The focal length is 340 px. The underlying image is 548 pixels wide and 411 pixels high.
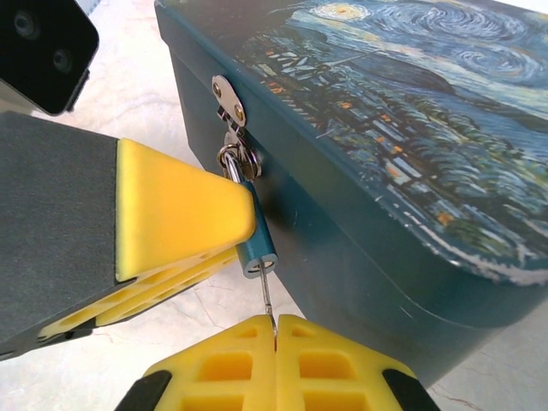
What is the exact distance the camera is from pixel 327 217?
0.091 m

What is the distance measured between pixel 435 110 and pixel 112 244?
85 millimetres

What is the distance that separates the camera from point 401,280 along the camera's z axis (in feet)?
0.227

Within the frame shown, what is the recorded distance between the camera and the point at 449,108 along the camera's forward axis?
87mm

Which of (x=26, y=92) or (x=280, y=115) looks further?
(x=26, y=92)

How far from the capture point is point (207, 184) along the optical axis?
3.58 inches

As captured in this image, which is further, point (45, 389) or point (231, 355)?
point (45, 389)

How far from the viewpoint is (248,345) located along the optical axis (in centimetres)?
7.3

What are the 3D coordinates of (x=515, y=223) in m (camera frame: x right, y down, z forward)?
(0.046, 0.003, 0.062)

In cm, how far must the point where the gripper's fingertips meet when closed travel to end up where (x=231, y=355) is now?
2.5

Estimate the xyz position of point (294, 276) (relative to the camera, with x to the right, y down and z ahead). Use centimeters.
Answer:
(1.0, 2.8, 13.5)

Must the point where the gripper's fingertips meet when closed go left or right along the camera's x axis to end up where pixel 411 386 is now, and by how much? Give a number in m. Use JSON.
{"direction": "right", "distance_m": 0.023}

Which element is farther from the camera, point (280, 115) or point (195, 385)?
point (280, 115)

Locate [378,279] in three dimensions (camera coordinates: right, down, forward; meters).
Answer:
(0.026, 0.017, 0.080)

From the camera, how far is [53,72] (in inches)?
5.08

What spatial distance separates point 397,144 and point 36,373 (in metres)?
0.315

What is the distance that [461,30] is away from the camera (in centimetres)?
11.9

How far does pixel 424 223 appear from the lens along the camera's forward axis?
61 millimetres

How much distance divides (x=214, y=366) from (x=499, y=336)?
0.136 meters

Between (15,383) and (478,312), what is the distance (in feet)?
1.112

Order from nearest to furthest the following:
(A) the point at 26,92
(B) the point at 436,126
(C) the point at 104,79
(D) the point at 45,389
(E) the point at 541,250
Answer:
(E) the point at 541,250, (B) the point at 436,126, (A) the point at 26,92, (D) the point at 45,389, (C) the point at 104,79

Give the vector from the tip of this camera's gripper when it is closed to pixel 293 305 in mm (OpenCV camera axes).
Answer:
(12, 21, 98)

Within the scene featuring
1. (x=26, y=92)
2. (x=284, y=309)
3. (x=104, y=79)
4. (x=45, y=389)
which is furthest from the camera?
(x=104, y=79)

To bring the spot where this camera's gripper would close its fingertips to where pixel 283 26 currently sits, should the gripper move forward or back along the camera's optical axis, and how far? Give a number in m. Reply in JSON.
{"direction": "forward", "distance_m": 0.026}

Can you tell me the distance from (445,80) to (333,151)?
49 mm

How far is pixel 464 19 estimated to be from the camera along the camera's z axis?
12.7 cm

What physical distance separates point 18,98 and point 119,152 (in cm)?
7.6
